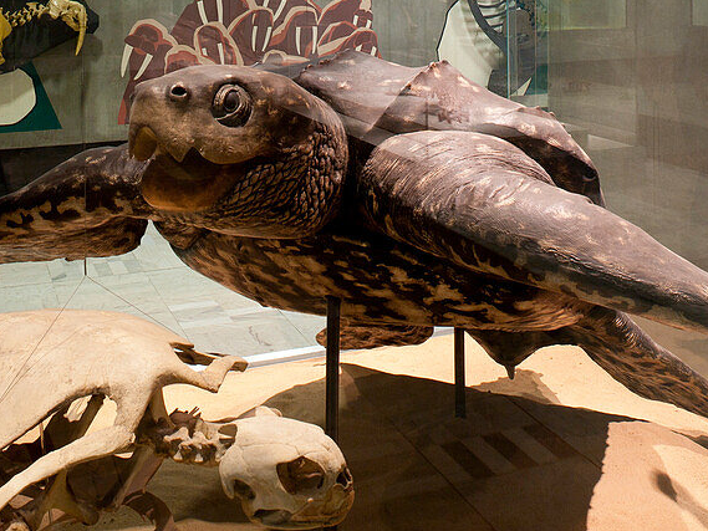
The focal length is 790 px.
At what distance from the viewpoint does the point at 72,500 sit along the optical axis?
1.11 meters

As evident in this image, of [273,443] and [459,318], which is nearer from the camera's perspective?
[273,443]

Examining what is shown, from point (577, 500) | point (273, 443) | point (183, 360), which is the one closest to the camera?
point (273, 443)

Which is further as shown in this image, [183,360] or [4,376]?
[183,360]

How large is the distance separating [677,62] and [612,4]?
19 centimetres

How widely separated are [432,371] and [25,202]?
1.26 meters

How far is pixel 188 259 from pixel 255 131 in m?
0.54

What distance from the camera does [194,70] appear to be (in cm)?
108

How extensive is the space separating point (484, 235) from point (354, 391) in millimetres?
1149

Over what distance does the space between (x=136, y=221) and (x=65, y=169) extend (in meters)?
0.20

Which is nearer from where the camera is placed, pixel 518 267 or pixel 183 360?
pixel 518 267

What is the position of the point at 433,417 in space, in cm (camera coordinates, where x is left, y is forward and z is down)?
(-19, 193, 36)

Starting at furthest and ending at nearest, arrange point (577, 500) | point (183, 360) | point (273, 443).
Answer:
point (577, 500), point (183, 360), point (273, 443)

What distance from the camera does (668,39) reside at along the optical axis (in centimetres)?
162

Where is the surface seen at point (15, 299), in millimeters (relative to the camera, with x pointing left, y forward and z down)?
(792, 1794, 78)

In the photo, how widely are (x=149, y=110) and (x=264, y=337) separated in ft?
4.88

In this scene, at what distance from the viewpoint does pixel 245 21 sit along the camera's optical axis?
1396 mm

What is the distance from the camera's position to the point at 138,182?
1301 mm

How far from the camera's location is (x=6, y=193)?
1492mm

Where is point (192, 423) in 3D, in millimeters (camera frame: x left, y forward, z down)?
(227, 1098, 220)

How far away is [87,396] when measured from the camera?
1.09m

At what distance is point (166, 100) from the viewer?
103 cm

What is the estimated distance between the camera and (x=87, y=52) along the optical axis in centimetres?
146
